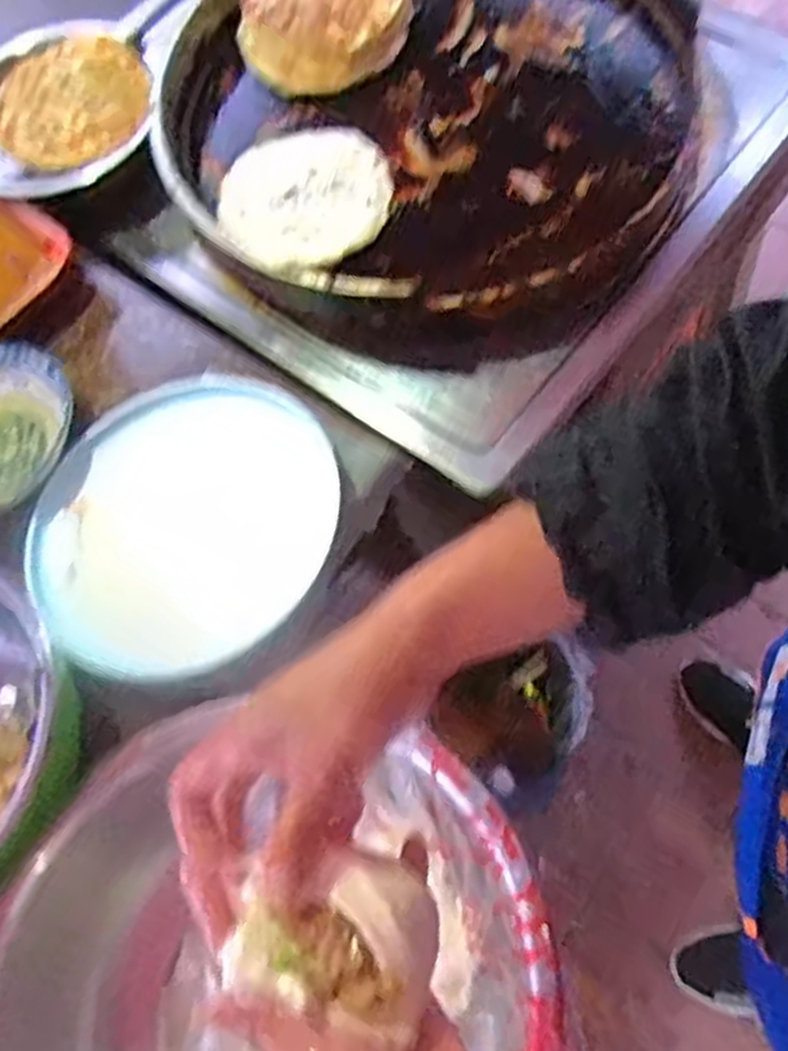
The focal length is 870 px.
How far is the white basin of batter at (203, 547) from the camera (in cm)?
72.2
